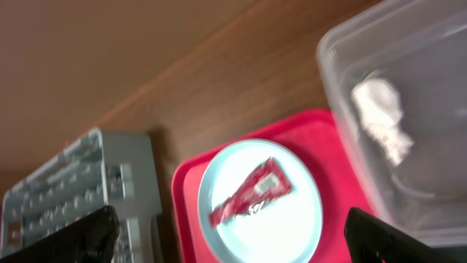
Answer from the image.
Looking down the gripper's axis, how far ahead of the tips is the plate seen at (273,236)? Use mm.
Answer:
156 millimeters or so.
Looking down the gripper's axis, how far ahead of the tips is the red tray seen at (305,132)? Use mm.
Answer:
212 millimeters or so.
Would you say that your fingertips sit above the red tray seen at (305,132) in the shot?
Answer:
No.
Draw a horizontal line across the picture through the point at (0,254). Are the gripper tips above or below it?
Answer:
In the picture, the gripper tips are above the point at (0,254).
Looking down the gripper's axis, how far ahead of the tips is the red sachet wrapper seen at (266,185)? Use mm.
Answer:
189 millimeters or so.
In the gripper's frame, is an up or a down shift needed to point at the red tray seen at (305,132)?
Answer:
Move down.
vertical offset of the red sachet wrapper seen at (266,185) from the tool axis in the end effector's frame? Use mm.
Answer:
It's 128 millimeters down.
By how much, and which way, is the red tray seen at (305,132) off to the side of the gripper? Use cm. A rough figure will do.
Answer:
Estimate: 10 centimeters to the right.
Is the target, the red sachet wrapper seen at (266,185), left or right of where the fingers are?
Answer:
Right, judging by the image.
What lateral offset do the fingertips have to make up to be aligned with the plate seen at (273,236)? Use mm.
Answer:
Just about 55 millimeters to the right.
